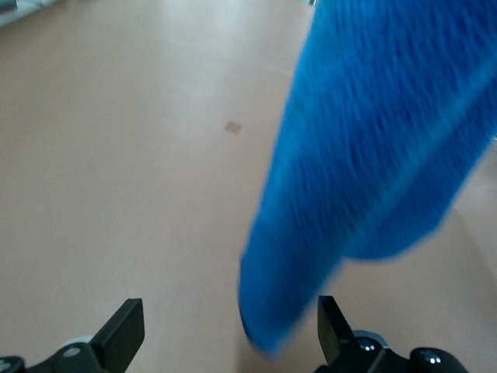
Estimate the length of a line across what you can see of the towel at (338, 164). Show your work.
Real span ~ 8.6 cm
Edges: (275, 146), (453, 197)
Apparent span = sqrt((453 - 275)**2 + (197 - 146)**2) = 185 px
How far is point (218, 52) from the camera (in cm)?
71.7
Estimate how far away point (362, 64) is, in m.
0.10
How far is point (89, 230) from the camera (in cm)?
32.0
